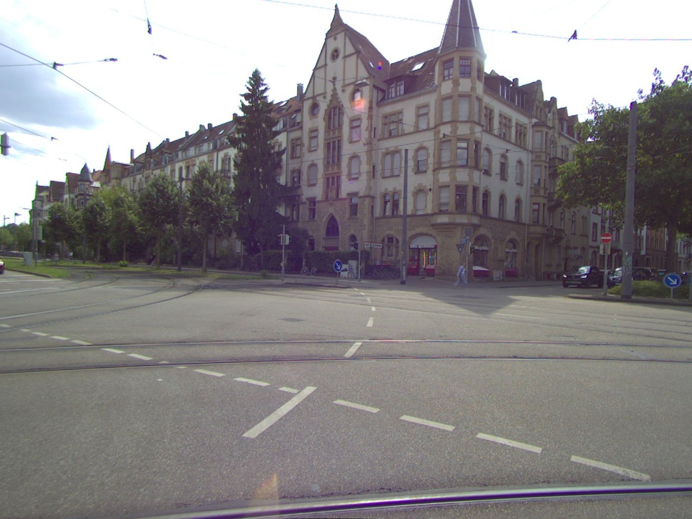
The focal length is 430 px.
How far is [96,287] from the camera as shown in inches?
639

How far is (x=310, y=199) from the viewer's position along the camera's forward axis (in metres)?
45.9

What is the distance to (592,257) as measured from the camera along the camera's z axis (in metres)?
57.9

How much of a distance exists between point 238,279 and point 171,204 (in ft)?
54.5

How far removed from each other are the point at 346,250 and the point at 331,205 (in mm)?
8841

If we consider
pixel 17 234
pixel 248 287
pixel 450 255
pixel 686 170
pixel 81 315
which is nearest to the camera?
pixel 81 315

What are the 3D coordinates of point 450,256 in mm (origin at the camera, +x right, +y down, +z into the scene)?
(8556, -218, 35442)

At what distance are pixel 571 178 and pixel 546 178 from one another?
877 inches

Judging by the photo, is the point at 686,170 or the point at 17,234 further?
the point at 17,234

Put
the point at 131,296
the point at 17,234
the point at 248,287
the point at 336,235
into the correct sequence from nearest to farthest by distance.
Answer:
the point at 131,296
the point at 248,287
the point at 336,235
the point at 17,234

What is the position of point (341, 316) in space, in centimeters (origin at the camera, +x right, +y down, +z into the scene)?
(-10, 133, 1036)

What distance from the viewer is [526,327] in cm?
990

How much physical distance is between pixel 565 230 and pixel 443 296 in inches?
1600

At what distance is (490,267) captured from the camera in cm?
3862

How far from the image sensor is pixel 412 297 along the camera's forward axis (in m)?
16.5

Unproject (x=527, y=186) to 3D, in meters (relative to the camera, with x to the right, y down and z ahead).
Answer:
(18.21, -7.03, 43.66)

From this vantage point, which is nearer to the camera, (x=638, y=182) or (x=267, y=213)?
(x=638, y=182)

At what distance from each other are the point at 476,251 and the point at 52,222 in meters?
57.0

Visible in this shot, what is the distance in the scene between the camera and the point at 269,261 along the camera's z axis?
41.8m

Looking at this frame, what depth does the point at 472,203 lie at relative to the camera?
36.3 meters

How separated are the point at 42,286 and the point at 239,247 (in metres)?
38.7

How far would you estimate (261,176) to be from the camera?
140 feet
